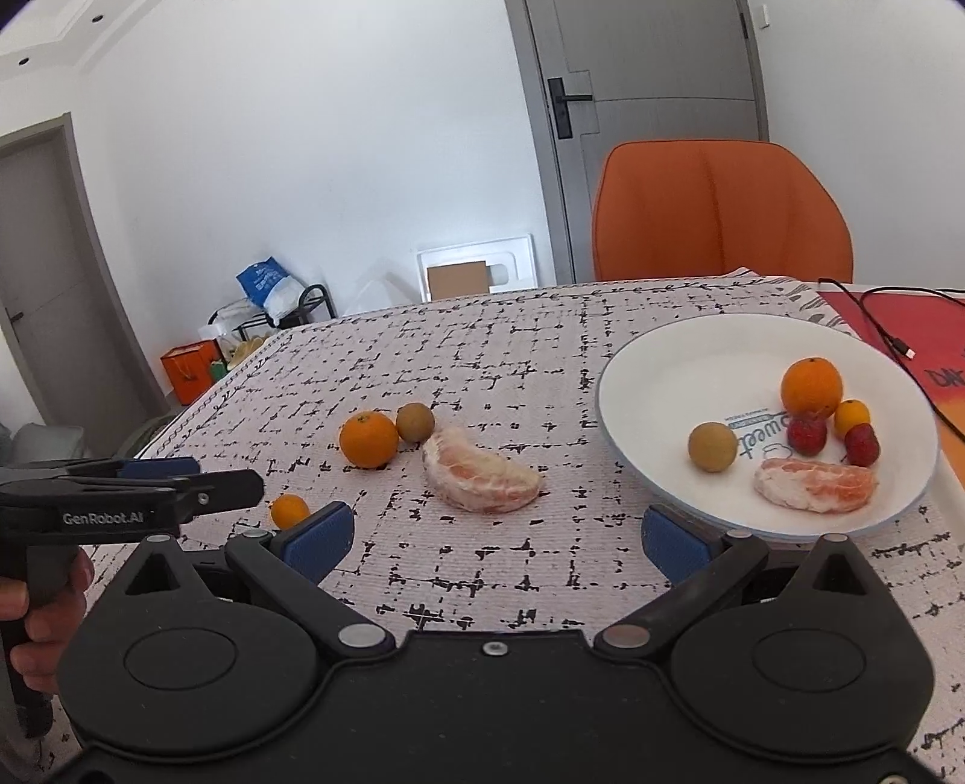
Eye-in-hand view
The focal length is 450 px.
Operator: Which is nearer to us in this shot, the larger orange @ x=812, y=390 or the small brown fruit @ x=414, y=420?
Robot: The larger orange.
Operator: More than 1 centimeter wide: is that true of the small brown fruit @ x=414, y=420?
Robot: Yes.
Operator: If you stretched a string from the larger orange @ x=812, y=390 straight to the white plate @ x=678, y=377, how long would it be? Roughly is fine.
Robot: Approximately 9 centimeters.
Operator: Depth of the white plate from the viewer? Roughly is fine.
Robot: Approximately 28 centimeters.
